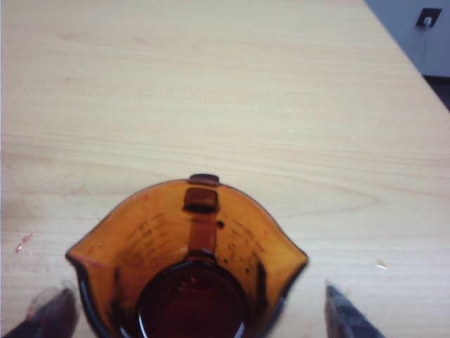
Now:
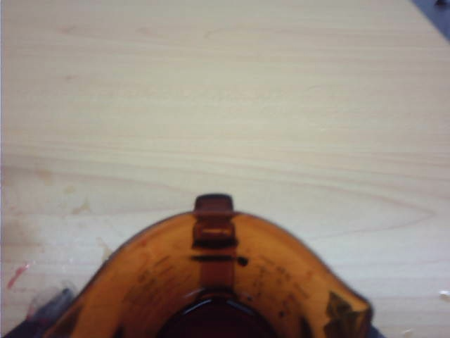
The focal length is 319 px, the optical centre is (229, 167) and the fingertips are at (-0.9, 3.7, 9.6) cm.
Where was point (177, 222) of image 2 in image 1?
[174, 185]
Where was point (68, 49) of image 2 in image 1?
[68, 54]
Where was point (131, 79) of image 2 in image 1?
[125, 82]
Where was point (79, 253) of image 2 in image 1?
[78, 225]
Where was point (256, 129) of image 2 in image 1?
[235, 128]
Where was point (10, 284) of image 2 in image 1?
[17, 249]
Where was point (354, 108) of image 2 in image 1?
[320, 114]
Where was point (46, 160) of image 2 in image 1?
[48, 149]
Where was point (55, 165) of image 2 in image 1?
[57, 154]
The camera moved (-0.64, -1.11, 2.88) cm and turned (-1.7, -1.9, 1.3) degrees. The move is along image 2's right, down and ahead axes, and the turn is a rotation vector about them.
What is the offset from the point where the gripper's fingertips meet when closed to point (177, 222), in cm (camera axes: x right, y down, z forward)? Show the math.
Same point in image 1: (174, 185)
Lens distortion: small
With the camera's turn undone = (174, 185) rotated by (1.7, 1.9, -1.3) degrees = (185, 177)
Disparity in y = 177 - 222 = -45 px
Pixels from centre = 177 - 167 = 10 px
Depth = (focal length * move down - pixels from centre * move ahead) / disparity = (319 * (-1.11) - 10 * 2.88) / (-45) = (-354.09 - 28.8) / (-45) = -382.89 / (-45) = 8.5 cm
Right of the camera = (x - centre x) * depth / focal length = (177 - 229) * 8.5 / 319 = -1.4 cm
Down from the camera = (y - centre y) * depth / focal length = (222 - 167) * 8.5 / 319 = 1.5 cm
Offset = (right, down, depth) - fingertips = (-1.4, 1.5, 8.5) - (-0.9, 3.7, 9.6) = (-0.5, -2.2, -1.1) cm
Between the fingers? no
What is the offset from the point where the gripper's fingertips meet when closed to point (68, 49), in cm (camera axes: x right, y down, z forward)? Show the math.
Same point in image 1: (68, 54)
Lens distortion: small
With the camera's turn undone = (68, 54) rotated by (1.7, 1.9, -1.3) degrees = (77, 49)
Disparity in x = 77 - 68 = 9 px, too small to triangulate
Depth by eye ~ 26.7 cm
Right of the camera ~ -13.3 cm
Down from the camera ~ -9.8 cm
Offset = (right, down, depth) - fingertips = (-13.3, -9.8, 26.7) - (-0.9, 3.7, 9.6) = (-12.4, -13.5, 17.1) cm
Between the fingers? no
